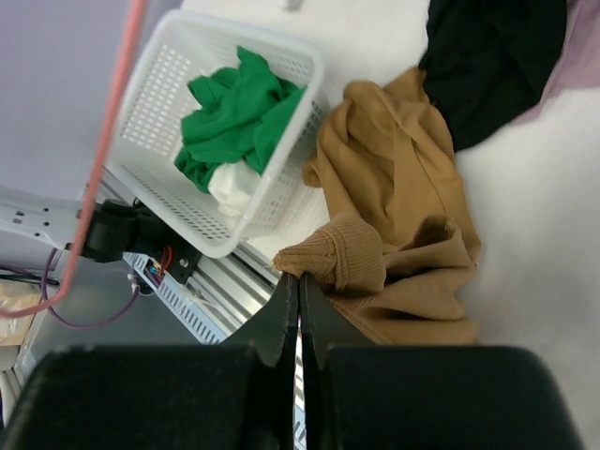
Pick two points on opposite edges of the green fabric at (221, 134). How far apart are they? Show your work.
Real size ≈ 20.2 cm
Opposite edges: (196, 185), (261, 57)
Size in pixels = √((261 - 196)² + (185 - 57)²) = 144 px
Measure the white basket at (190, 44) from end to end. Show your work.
Real size ≈ 26.9 cm
Opposite edges: (181, 234), (252, 27)
Size in pixels = √((252 - 181)² + (234 - 27)²) = 219 px
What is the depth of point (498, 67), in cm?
35.0
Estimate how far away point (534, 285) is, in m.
0.34
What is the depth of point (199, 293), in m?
0.56
